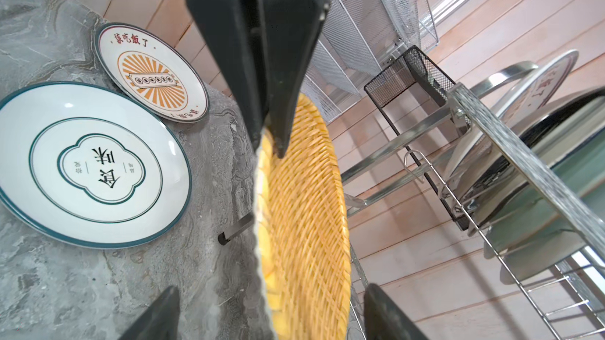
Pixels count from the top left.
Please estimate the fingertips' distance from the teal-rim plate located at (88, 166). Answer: About 27.0 cm.
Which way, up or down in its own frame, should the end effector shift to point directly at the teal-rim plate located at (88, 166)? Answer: Down.
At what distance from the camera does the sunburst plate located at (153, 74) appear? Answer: About 44.2 cm.
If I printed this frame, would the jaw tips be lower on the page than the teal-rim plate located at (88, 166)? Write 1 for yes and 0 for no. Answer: 1.
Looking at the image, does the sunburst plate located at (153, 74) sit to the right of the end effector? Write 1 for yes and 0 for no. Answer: 0
